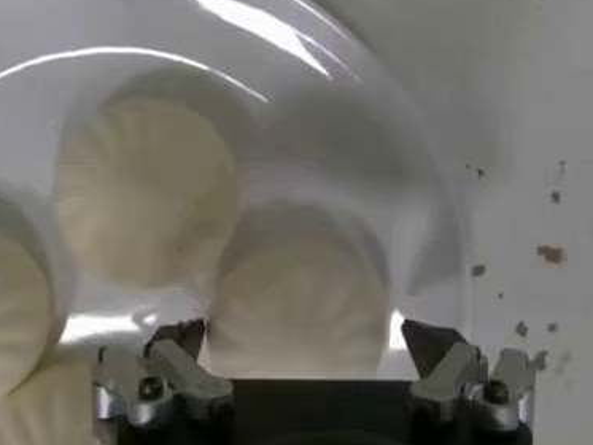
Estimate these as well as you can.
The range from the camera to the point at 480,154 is 26.0cm.
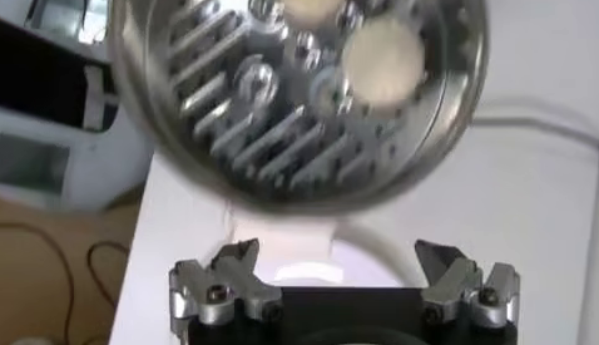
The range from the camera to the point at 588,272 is 53.3cm.
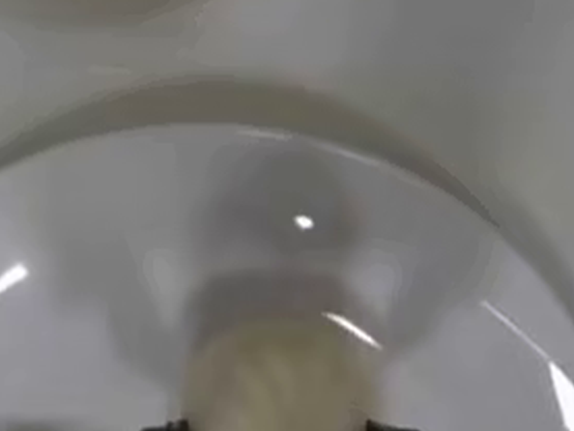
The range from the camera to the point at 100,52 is 24.4cm.
